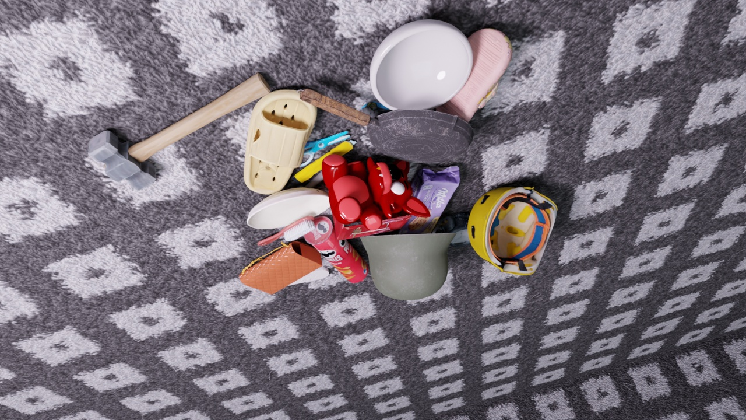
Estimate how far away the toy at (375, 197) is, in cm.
106.2
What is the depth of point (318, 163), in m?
1.075
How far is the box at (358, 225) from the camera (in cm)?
117.7
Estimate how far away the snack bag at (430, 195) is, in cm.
122.3
